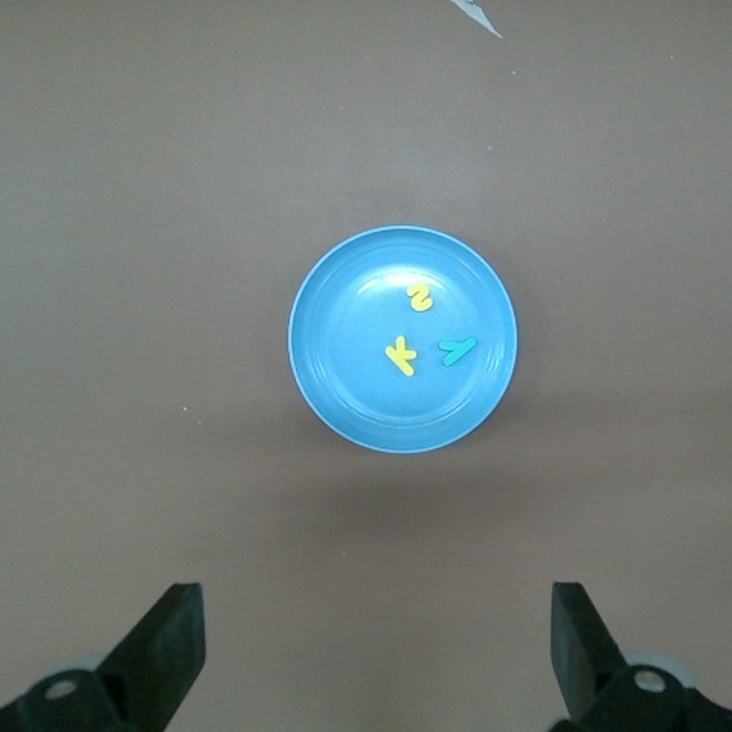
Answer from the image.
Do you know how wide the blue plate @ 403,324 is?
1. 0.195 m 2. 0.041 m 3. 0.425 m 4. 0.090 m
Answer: 1
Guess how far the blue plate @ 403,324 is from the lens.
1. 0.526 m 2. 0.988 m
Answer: 1
